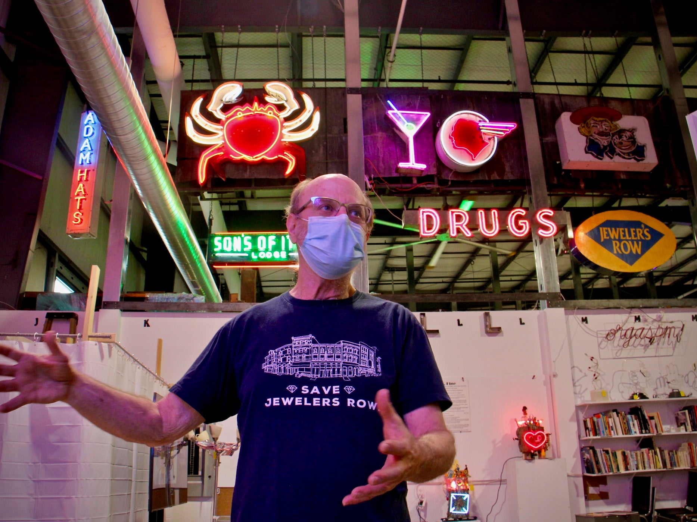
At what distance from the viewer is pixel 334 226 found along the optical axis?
5.75ft

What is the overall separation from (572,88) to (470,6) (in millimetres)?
2722

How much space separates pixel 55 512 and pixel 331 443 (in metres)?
3.48

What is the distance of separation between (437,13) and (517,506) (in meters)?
6.96

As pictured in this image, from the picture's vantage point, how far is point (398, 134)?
8.03 metres

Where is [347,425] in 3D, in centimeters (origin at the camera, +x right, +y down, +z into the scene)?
(0, 40, 132)

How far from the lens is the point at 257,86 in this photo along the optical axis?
9628 mm

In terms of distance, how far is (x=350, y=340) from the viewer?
145 cm

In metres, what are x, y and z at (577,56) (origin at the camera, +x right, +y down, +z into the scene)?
(3.87, -3.47, 9.13)

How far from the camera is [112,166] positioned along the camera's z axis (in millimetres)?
9568

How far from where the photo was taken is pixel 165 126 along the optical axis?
10.2 metres

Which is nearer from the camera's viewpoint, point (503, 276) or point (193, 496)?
point (193, 496)

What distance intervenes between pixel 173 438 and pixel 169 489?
3440 millimetres

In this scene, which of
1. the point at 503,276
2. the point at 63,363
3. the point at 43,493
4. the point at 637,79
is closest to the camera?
the point at 63,363

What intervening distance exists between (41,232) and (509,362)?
21.0 feet

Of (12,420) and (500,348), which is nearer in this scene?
(12,420)

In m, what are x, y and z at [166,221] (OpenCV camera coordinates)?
(-2.21, -0.48, 6.52)

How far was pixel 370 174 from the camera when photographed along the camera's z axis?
311 inches

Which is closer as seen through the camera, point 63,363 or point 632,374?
point 63,363

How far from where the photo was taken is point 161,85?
8157 mm

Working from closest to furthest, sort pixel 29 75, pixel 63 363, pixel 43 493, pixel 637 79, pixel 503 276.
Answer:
pixel 63 363, pixel 43 493, pixel 29 75, pixel 637 79, pixel 503 276

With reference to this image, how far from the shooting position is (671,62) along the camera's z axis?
841 cm

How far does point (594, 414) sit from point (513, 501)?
1.44 metres
